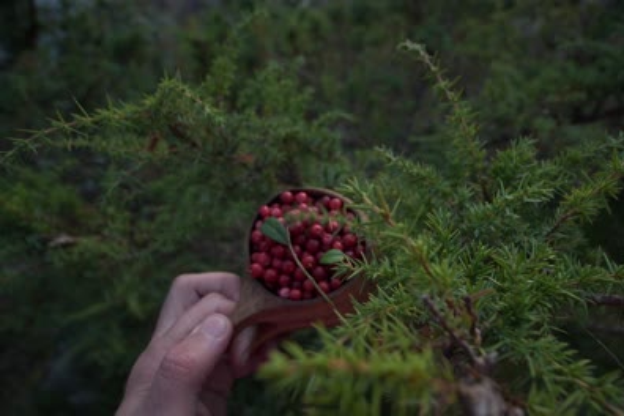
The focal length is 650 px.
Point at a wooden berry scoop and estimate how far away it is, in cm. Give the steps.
Location: (290, 311)
Edges: (234, 325), (367, 284)
Size in pixels = √((367 - 234)² + (325 - 284)²) = 139 px
Physical size ≈ 11.1 cm
Depth = focal length · physical size / size in pixels = 650 · 11.1 / 139 = 51.9 cm
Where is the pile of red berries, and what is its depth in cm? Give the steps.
Location: (304, 241)
Edges: (268, 289), (338, 197)
Size in pixels = √((338 - 268)² + (289 - 197)²) = 116 px
Physical size ≈ 8.7 cm
Depth = focal length · physical size / size in pixels = 650 · 8.7 / 116 = 48.7 cm
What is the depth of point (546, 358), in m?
0.337
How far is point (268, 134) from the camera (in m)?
0.570
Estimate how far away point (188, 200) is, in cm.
60.5
